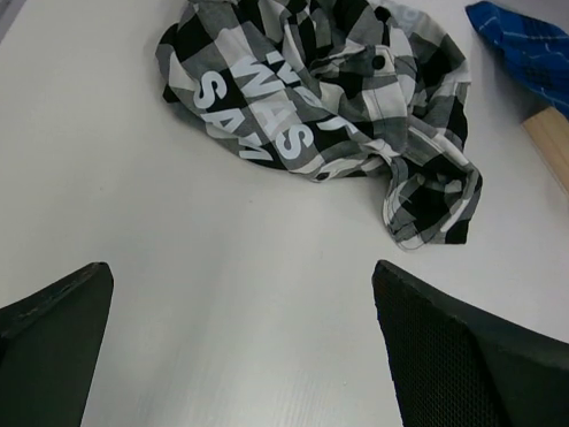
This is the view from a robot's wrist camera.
The gap between the jaw tips and the shirt at pixel (322, 82) is about 33 cm.
